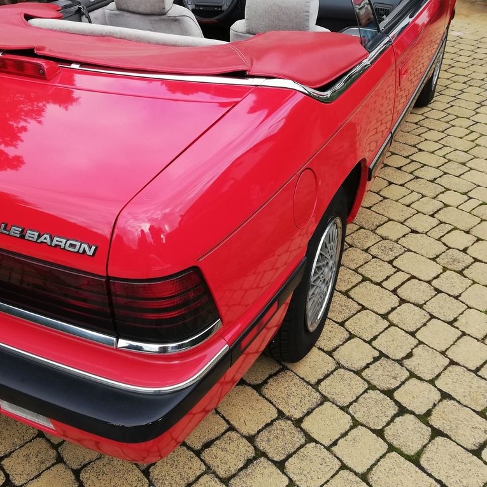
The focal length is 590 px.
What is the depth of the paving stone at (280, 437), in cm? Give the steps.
Edge pixels: (263, 452), (295, 426)
True size: about 16.2 cm
Size in pixels = sqrt((295 - 263)^2 + (452 - 426)^2) = 41 px
Depth = focal length * true size / size in pixels = 590 * 16.2 / 41 = 233.1 cm
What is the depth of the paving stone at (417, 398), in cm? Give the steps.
Edge pixels: (405, 382), (431, 408)
True size: about 15.4 cm
Size in pixels = sqrt((431 - 405)^2 + (408 - 382)^2) = 37 px
Depth = focal length * true size / size in pixels = 590 * 15.4 / 37 = 245.6 cm
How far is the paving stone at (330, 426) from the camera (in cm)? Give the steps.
Edge pixels: (311, 436), (341, 410)
True size: about 16.0 cm
Size in pixels = sqrt((341 - 311)^2 + (436 - 410)^2) = 40 px
Depth = focal length * true size / size in pixels = 590 * 16.0 / 40 = 236.0 cm
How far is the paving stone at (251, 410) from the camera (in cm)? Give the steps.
Edge pixels: (229, 393), (264, 426)
True size: about 19.7 cm
Size in pixels = sqrt((264 - 229)^2 + (426 - 393)^2) = 48 px
Depth = focal length * true size / size in pixels = 590 * 19.7 / 48 = 242.1 cm
